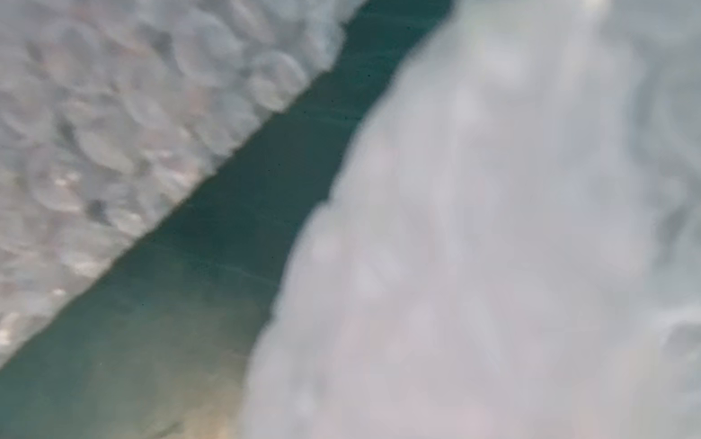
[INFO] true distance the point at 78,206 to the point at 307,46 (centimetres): 5
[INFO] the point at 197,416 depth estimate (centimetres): 13
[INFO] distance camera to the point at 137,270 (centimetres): 12
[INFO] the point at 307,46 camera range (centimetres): 11
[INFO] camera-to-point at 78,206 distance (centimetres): 11
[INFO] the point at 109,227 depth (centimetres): 12
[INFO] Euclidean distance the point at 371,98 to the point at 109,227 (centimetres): 5
